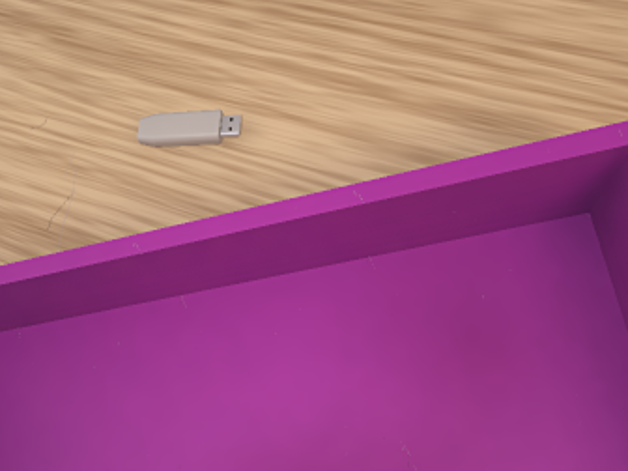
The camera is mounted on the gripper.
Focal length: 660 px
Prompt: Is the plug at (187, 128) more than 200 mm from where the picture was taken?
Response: yes

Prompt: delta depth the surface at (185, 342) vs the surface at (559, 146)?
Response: by 31 mm

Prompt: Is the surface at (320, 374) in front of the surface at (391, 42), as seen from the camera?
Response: yes

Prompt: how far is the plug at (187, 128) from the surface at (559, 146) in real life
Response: Somewhere around 120 mm.

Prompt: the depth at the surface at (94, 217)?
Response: I'd estimate 236 mm.

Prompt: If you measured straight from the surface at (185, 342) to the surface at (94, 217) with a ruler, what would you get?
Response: That's roughly 63 mm.

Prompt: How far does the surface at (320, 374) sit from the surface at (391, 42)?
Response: About 120 mm.

